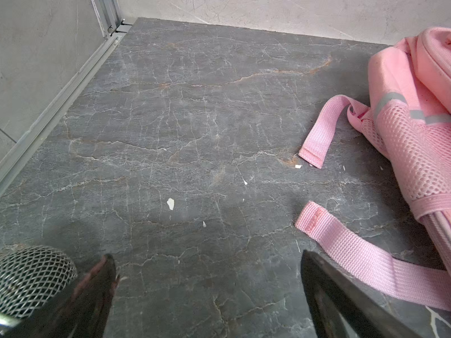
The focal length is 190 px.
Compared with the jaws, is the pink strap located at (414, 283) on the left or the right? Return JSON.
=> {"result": "right"}
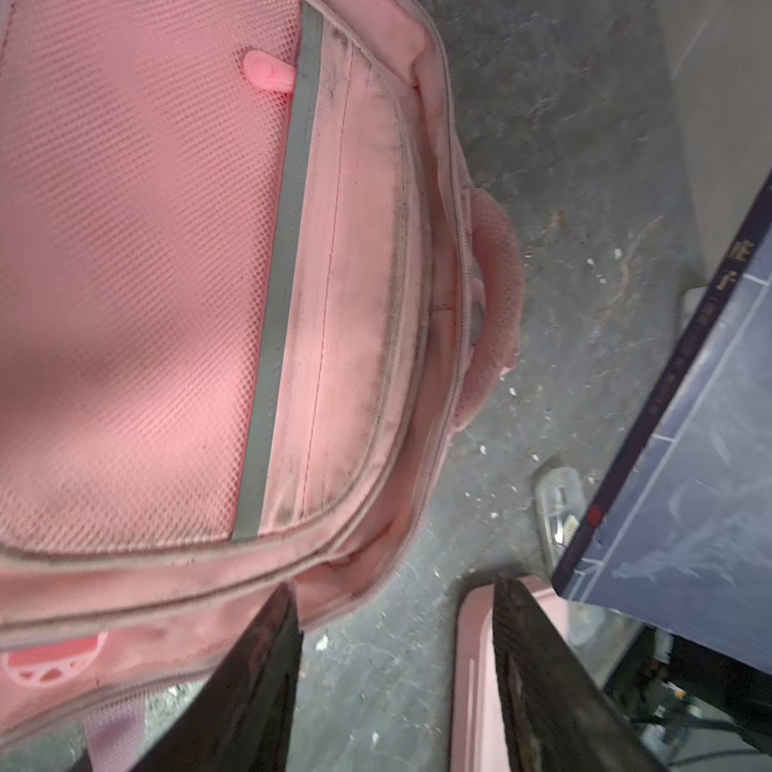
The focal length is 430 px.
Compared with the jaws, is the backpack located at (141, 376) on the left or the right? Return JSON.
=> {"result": "left"}
